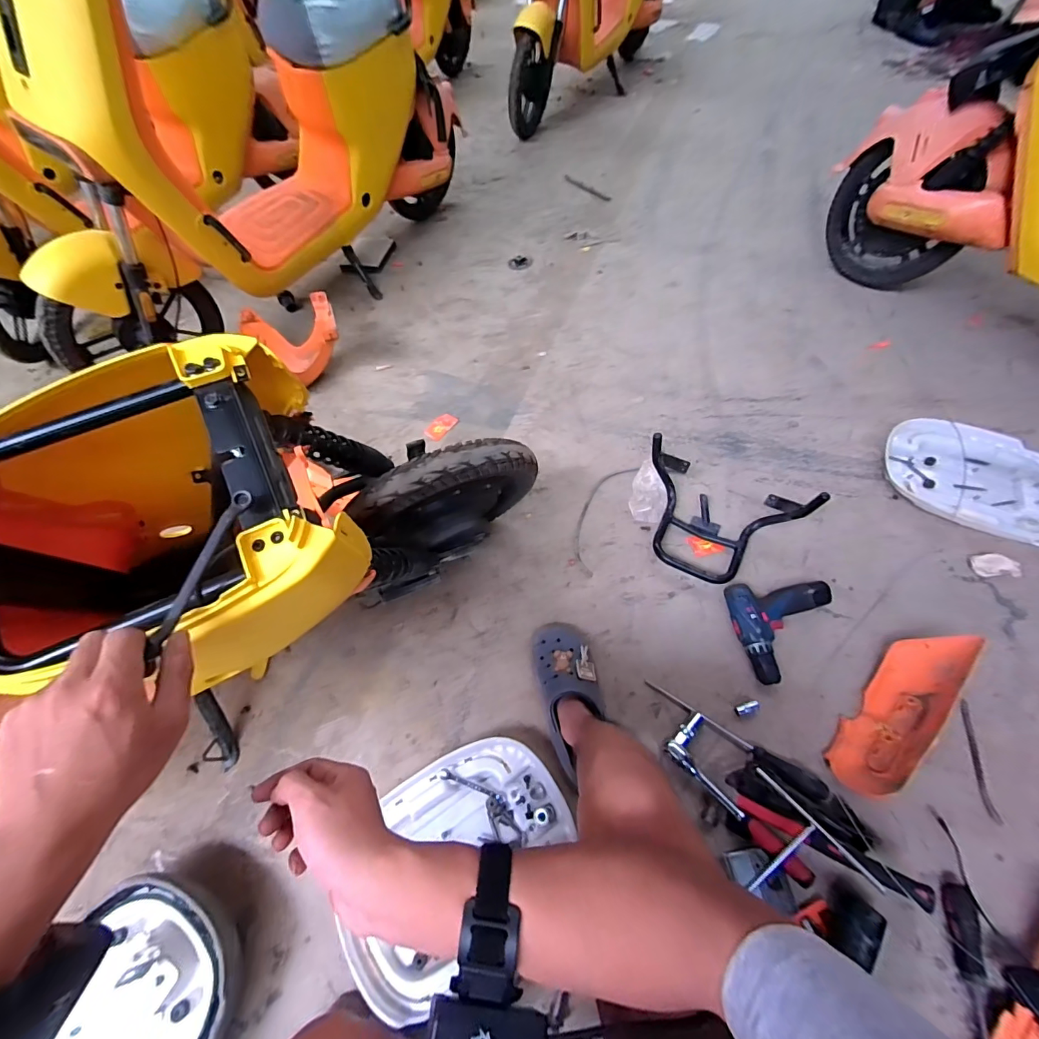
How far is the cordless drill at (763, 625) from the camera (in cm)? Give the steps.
Edge pixels: (724, 599), (831, 599)
True size ≈ 19.8 cm
Apparent size = 831 - 724 = 107 px
Focal length ≈ 440 px
Distance from the camera = focal length · true size / apparent size = 440 · 19.8 / 107 = 81.4 cm
